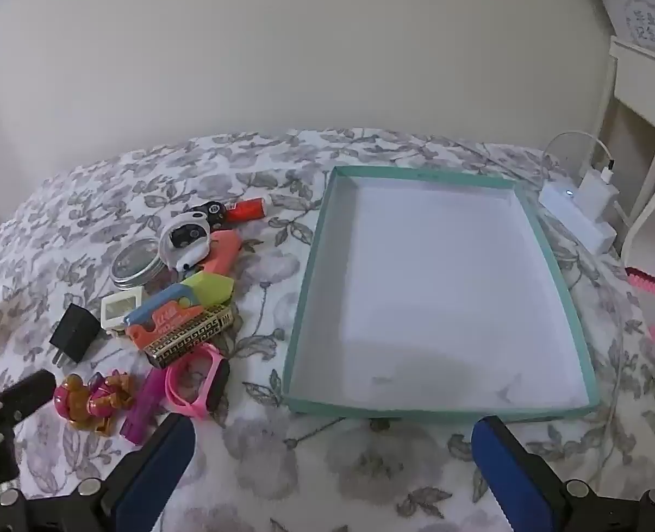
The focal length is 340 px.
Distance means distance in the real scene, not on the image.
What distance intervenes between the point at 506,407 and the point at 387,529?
0.122 m

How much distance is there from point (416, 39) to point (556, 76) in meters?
0.254

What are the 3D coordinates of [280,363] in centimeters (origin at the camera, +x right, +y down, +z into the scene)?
(-3.7, 7.5, 25.0)

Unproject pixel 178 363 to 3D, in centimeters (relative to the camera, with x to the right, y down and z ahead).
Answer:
(-12.1, 7.5, 24.3)

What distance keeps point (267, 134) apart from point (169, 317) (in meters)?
0.421

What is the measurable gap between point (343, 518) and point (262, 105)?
0.630 m

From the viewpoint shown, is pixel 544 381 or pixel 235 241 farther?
pixel 235 241

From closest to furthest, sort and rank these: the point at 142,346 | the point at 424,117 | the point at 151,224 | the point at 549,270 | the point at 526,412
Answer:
the point at 526,412, the point at 142,346, the point at 549,270, the point at 151,224, the point at 424,117

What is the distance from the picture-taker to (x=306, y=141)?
530 millimetres

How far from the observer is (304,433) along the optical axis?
208 mm

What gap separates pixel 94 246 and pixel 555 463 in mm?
576

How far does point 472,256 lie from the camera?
1.027 ft

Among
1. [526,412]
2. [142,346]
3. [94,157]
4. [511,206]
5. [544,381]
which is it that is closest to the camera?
[526,412]

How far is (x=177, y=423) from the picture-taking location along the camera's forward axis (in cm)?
9.1

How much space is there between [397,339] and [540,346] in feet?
0.413

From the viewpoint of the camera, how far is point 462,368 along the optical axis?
0.755 feet

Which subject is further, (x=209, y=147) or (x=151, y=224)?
(x=209, y=147)

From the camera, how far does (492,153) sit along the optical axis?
486mm

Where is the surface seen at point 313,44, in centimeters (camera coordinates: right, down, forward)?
(-2.5, -38.6, 48.7)

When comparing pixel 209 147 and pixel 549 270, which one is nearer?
pixel 549 270

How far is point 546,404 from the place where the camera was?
0.198 metres

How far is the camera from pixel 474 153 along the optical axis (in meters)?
0.483

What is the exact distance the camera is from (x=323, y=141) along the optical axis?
525 millimetres
